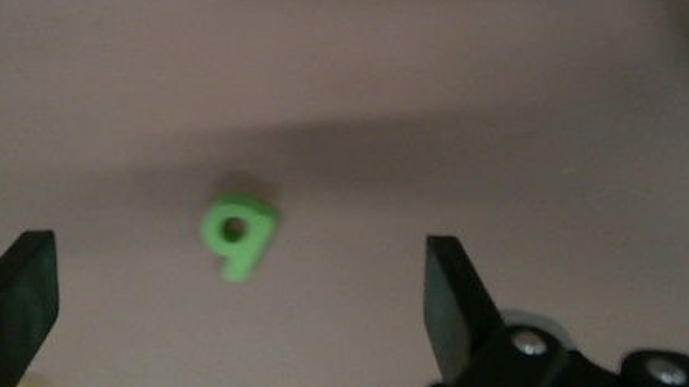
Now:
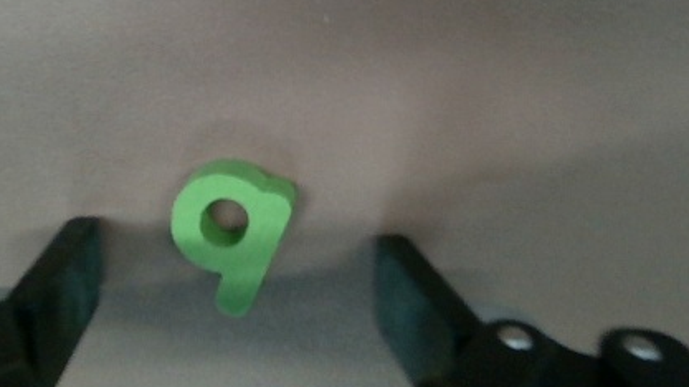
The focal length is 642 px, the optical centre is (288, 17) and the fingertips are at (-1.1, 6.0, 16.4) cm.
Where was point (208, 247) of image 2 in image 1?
[220, 241]
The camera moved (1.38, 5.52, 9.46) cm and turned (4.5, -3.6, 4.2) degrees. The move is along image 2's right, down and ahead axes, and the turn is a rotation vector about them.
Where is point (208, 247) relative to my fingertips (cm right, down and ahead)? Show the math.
Same point in image 1: (220, 241)
Lens distortion: small
With the camera's turn undone = (220, 241) rotated by (-4.5, 3.6, -4.2) degrees = (278, 301)
Shift in x = 278 - 208 = 70 px
Pixels from centre = 278 - 288 = -10 px
Depth = (focal length * move right - pixels from centre * move ahead) / shift = (642 * 1.38 - (-10) * 9.46) / 70 = (885.96 - (-94.6)) / 70 = 980.56 / 70 = 14.0 cm
Right of the camera = (x - centre x) * depth / focal length = (208 - 288) * 14.0 / 642 = -1.7 cm
Down from the camera = (y - centre y) * depth / focal length = (247 - 17) * 14.0 / 642 = 5.0 cm
From the fingertips = (right, down, depth) - fingertips = (-1.7, 5.0, 14.0) - (-1.1, 6.0, 16.4) = (-0.6, -1.0, -2.4) cm
If I closed now, would that point be between the fingertips? maybe
